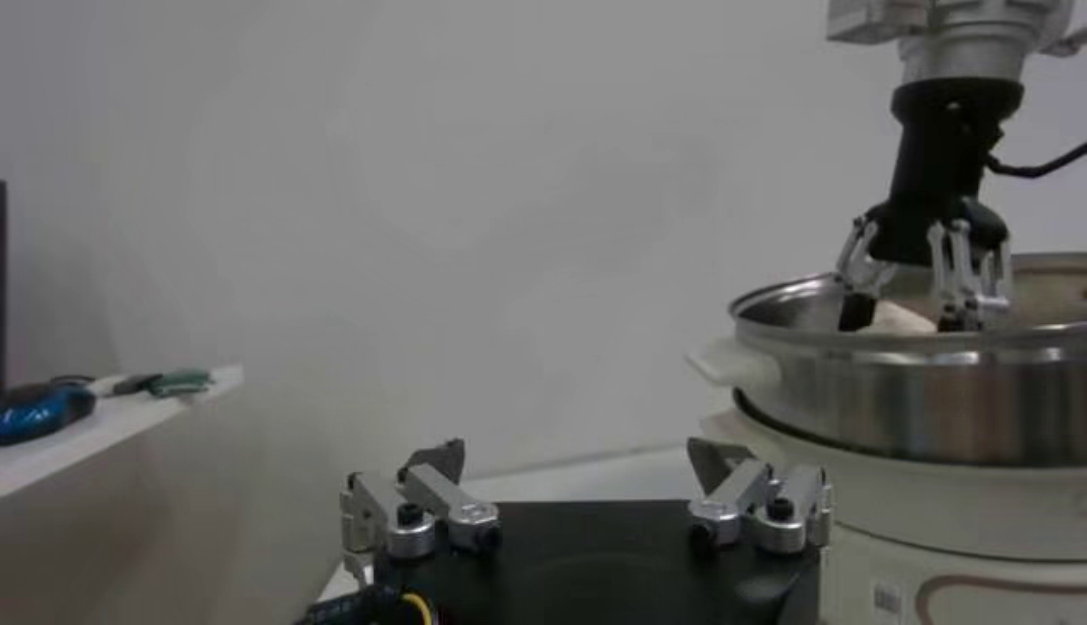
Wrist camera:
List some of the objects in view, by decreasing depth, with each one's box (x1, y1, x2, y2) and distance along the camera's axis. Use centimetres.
- green plastic object: [148, 369, 214, 399], 51.9 cm
- blue computer mouse: [0, 384, 97, 445], 41.6 cm
- metal steamer basket: [730, 253, 1087, 467], 27.8 cm

